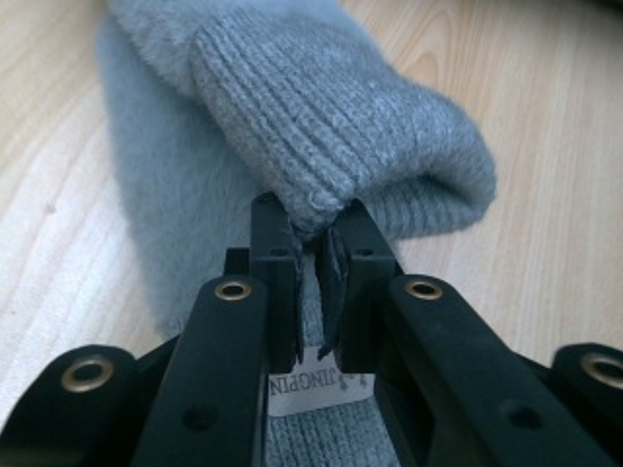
If I drew a straight line from the ribbed cuff at pixel x=329, y=117 to the white label at pixel x=320, y=382, how long would it be in centimeters? Number only. 7.2
In this photo, does the white label at pixel x=320, y=382 lie less than 5 centimetres from the point the shot was taken from? Answer yes or no. No
Camera distance of the ribbed cuff at pixel x=329, y=117 in centimeters? Number only. 11.6
Identify whichever of the surface at x=392, y=320 and the surface at x=296, y=133 lies farther from the camera. surface at x=296, y=133
Is the surface at x=618, y=310 nearer the camera than the surface at x=287, y=156, or is it the reverse? surface at x=287, y=156
What's the camera depth reading for the surface at x=197, y=310 in centimeters? Number only. 7.1
How far into the scene is the surface at x=100, y=355, counting from the camera in centimeters? Number only. 6.1
does the surface at x=559, y=368 sit further than 3.5 centimetres away from the lens
Answer yes or no. Yes
